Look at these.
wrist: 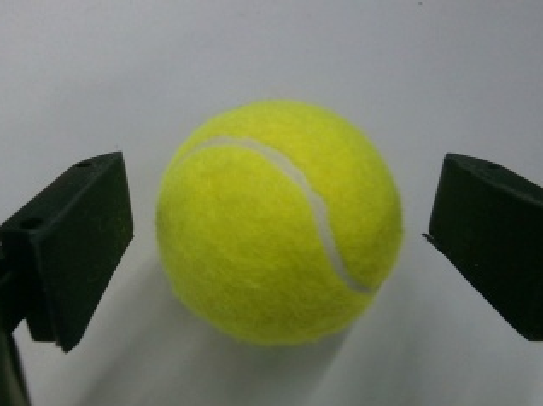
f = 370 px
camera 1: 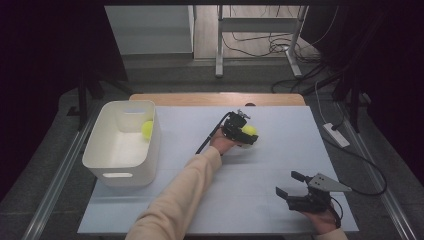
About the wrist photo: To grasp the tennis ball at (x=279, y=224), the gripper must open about 5.9 cm.
